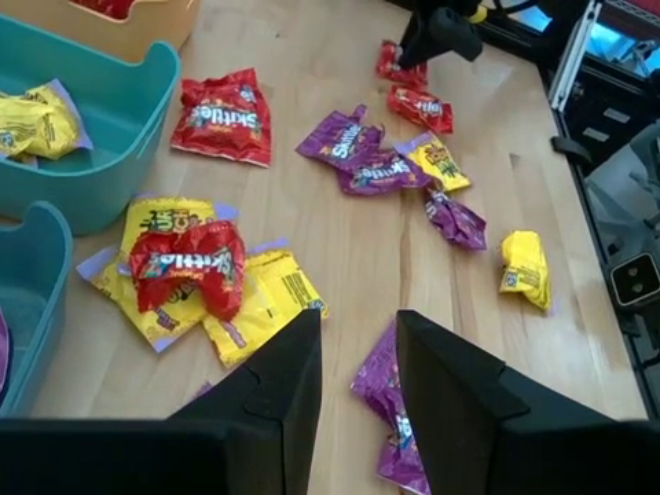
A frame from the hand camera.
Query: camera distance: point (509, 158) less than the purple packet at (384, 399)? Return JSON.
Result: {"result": false}
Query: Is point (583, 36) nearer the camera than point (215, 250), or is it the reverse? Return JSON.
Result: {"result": "point (215, 250)"}
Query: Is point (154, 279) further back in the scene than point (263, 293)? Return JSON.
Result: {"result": false}
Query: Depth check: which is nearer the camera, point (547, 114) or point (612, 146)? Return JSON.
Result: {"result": "point (547, 114)"}
